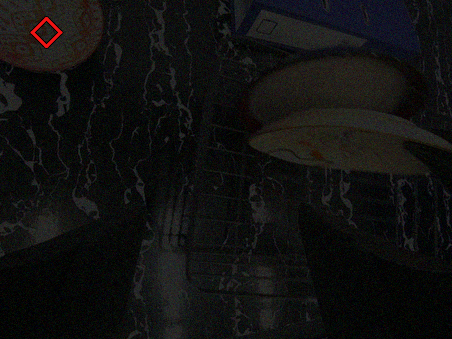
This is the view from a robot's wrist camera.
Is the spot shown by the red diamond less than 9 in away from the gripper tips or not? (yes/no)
No

